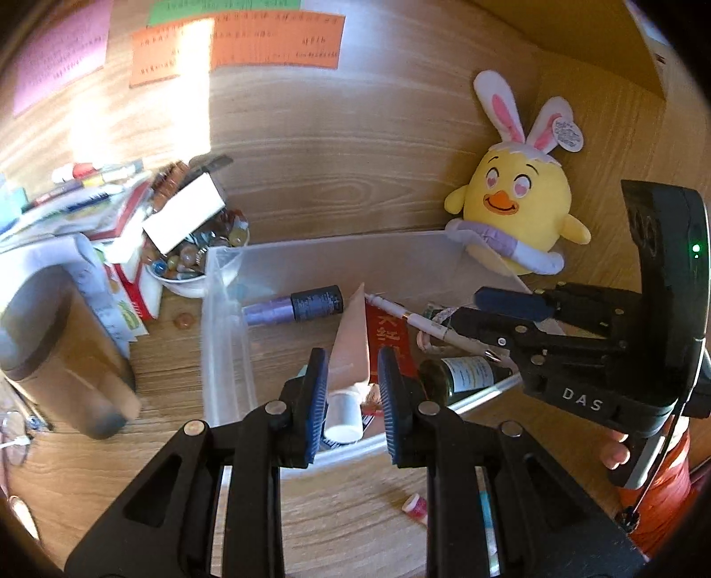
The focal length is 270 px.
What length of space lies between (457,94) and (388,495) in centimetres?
42.4

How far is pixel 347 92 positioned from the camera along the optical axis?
0.770ft

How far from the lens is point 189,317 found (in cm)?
23.0

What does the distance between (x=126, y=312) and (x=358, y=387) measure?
0.207 meters

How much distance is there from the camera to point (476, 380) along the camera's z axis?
0.171 metres

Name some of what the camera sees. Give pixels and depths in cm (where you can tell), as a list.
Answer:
- white pen [427, 327]: 23.2 cm
- red packet [391, 338]: 23.2 cm
- white label [462, 376]: 17.3 cm
- yellow plush chick [516, 214]: 27.3 cm
- canister [58, 351]
- pale cream tube [349, 356]: 18.3 cm

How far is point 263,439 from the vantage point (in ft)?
0.199

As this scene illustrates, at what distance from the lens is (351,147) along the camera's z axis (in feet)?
0.931

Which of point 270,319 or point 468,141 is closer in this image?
point 270,319

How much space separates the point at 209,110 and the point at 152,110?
0.062 m

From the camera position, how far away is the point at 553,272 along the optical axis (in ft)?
0.868

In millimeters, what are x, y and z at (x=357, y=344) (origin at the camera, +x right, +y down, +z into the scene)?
(2, 39, 191)

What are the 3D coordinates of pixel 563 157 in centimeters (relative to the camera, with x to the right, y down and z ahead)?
(30.6, -19.2, 27.7)

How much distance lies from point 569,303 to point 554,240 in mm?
190

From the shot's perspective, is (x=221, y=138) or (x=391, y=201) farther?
(x=391, y=201)

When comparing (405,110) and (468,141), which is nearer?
(405,110)

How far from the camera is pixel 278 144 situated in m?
0.250

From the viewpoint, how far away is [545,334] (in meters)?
0.114
